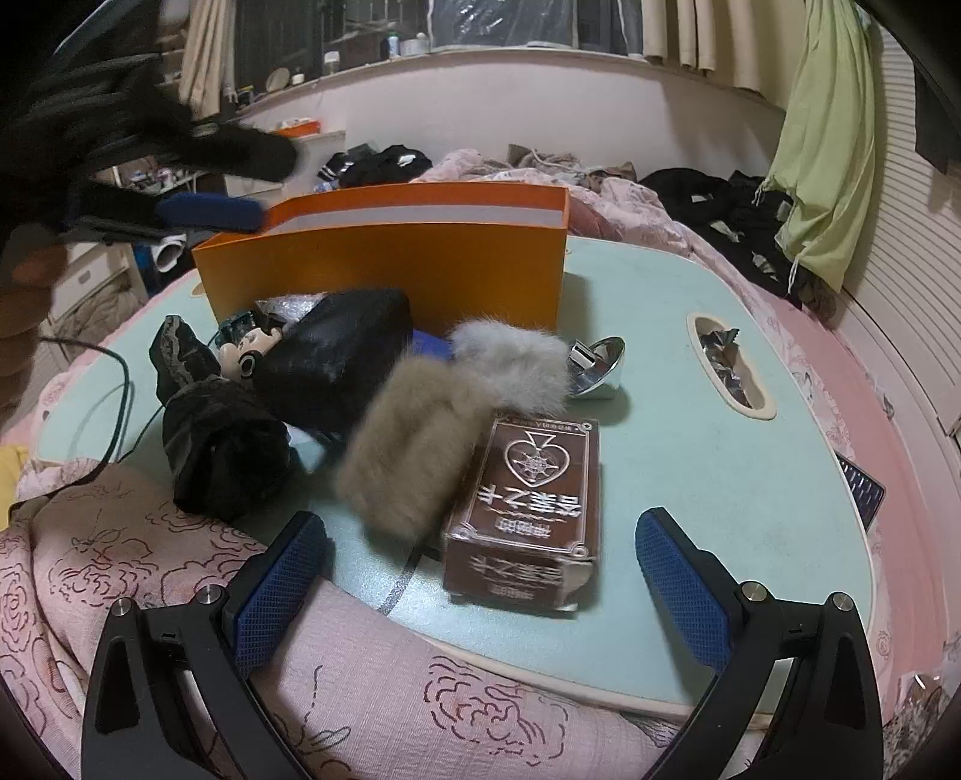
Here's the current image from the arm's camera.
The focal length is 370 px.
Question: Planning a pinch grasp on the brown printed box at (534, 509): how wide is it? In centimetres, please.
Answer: 3.9

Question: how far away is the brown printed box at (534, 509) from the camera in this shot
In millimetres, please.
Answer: 96

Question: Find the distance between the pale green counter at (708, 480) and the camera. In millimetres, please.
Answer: 125

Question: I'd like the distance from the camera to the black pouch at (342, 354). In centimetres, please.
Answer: 10.5

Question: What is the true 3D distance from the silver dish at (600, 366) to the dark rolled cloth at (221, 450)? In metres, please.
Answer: 0.141

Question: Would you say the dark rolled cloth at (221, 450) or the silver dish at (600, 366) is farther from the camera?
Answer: silver dish

